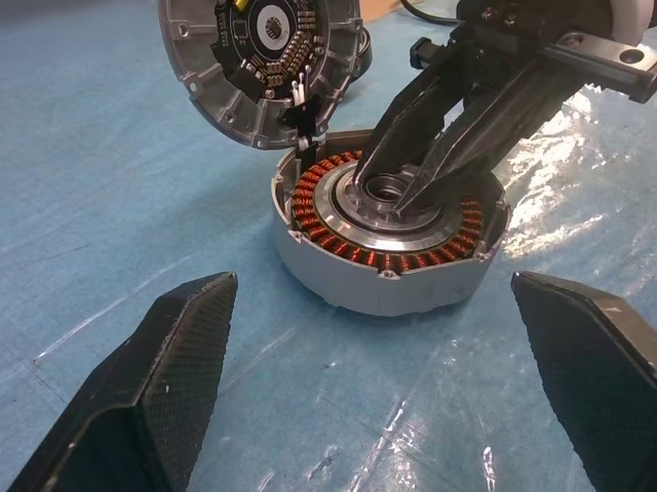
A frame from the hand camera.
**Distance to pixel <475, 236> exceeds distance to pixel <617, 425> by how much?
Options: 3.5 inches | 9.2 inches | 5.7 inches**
3.5 inches

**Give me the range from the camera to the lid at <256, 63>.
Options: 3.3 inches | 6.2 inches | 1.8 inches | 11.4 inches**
6.2 inches

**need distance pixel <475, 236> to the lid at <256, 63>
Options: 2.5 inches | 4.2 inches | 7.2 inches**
4.2 inches

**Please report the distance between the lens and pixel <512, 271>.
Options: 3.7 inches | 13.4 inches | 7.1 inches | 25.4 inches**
7.1 inches

